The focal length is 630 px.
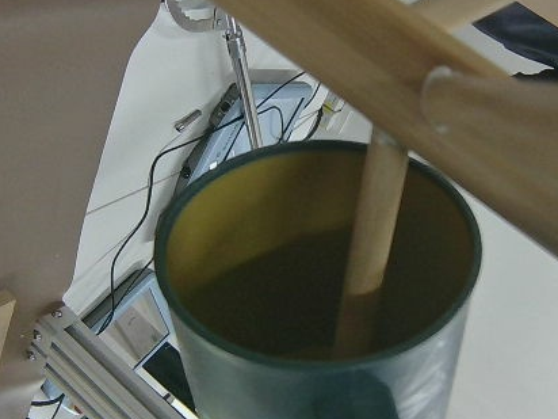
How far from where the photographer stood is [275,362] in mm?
119

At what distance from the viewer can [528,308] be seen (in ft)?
7.899

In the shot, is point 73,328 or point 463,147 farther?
point 73,328

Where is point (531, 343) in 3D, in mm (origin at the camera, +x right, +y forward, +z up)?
(997, 2442, -531)

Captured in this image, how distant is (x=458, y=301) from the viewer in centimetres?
12.9

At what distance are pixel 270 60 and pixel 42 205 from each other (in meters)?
0.493

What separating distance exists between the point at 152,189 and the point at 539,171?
785 millimetres

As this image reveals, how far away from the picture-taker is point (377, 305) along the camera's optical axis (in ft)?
0.521

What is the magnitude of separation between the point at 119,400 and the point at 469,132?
52.1cm

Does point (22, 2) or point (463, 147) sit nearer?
point (463, 147)

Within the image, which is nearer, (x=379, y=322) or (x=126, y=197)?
(x=379, y=322)

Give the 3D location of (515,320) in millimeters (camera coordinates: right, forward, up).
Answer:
(936, 2453, -441)

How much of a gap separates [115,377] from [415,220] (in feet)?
1.579

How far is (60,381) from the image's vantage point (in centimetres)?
60.8

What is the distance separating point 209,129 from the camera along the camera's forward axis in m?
0.873

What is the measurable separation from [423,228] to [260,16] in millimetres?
68

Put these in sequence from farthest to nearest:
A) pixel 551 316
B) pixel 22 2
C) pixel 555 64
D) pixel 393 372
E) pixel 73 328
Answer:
pixel 551 316 → pixel 555 64 → pixel 73 328 → pixel 22 2 → pixel 393 372

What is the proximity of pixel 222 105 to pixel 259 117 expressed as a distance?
2.89 inches

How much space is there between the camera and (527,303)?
2.405m

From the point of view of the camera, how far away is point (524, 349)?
8.089 ft

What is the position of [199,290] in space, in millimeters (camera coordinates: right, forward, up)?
(-21, 173, -22)

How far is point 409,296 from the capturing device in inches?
6.86

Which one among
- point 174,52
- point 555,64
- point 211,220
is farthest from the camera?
point 555,64
